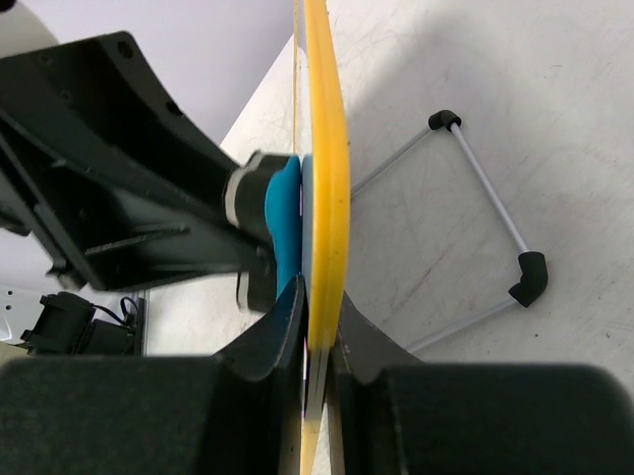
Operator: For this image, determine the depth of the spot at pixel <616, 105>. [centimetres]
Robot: It's 18.9 centimetres away.
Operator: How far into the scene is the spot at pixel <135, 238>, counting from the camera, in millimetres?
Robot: Approximately 169 millimetres.
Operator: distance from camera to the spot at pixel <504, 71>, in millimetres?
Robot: I'd estimate 256 millimetres.
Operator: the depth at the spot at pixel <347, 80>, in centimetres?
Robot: 43.3 centimetres, roughly.
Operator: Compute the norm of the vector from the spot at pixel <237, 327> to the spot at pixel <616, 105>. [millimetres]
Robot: Close to 327 millimetres.
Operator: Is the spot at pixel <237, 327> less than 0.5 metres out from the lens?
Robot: Yep
